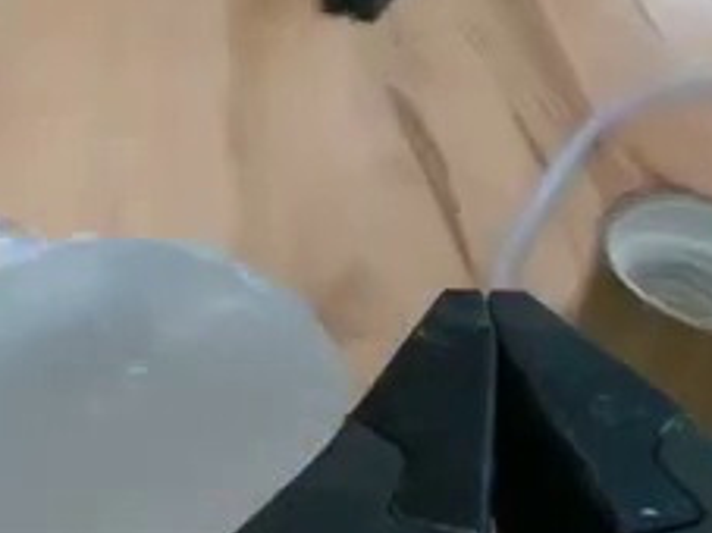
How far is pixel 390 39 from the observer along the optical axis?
1.302 ft

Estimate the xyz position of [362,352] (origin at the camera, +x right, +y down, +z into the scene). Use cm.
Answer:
(0.2, 2.3, 27.7)

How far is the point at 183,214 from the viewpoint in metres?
0.31

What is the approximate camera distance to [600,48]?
409 millimetres

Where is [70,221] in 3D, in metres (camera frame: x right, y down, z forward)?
(-0.083, -0.014, 0.302)

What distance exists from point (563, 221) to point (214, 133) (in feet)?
0.39

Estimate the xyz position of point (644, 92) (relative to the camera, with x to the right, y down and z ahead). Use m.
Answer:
(0.113, -0.068, 0.388)

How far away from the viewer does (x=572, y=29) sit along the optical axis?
417 mm

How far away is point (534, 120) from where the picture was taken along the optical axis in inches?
14.38

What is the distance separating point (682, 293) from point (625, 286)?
0.035 feet

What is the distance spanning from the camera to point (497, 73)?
38.6 cm

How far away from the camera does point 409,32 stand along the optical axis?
0.40 metres

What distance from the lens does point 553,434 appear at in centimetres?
7.5

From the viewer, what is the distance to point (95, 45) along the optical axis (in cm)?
37.1
